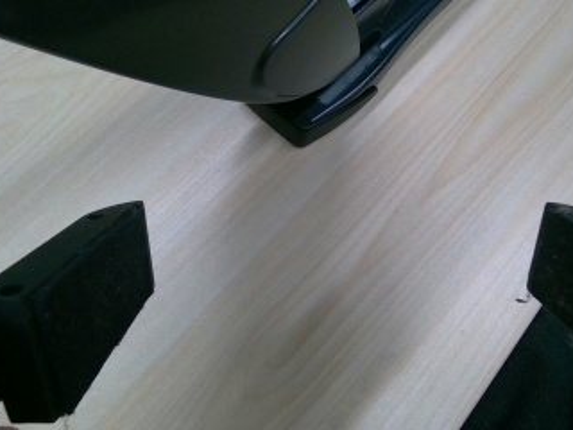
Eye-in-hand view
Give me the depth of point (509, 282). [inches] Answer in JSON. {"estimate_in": 6.5}
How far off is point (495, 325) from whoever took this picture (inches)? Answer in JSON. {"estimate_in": 6.3}
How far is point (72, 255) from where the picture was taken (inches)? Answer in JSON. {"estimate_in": 2.7}
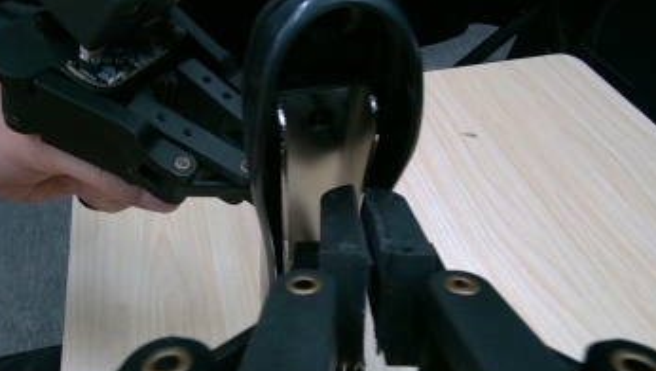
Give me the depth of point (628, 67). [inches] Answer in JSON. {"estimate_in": 53.6}
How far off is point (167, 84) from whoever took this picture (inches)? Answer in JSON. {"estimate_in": 6.4}
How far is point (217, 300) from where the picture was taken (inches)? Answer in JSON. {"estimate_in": 11.7}
